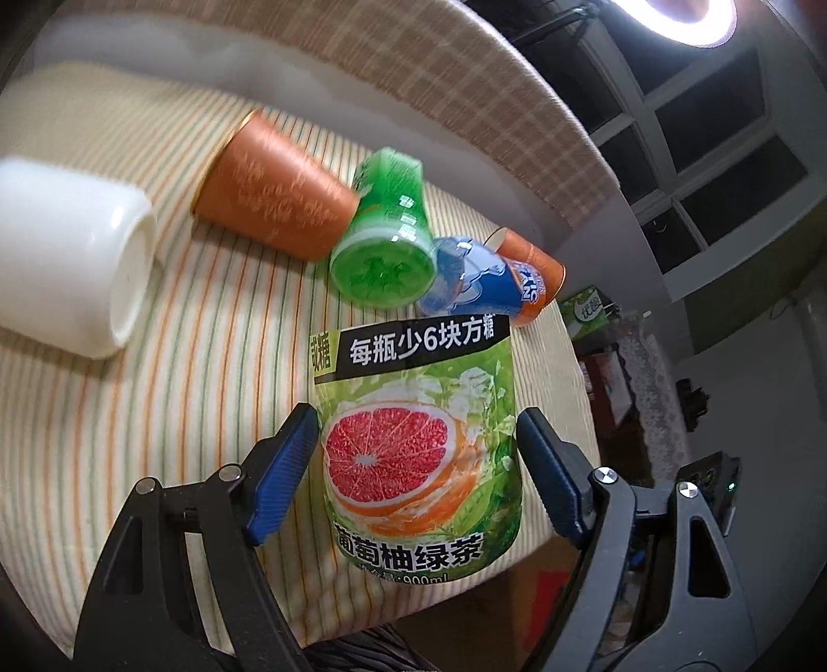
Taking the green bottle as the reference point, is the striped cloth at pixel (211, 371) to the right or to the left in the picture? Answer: left
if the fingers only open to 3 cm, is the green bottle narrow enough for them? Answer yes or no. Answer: no
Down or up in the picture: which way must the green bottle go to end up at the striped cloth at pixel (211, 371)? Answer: down
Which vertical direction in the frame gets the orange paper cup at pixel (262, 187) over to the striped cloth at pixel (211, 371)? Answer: down
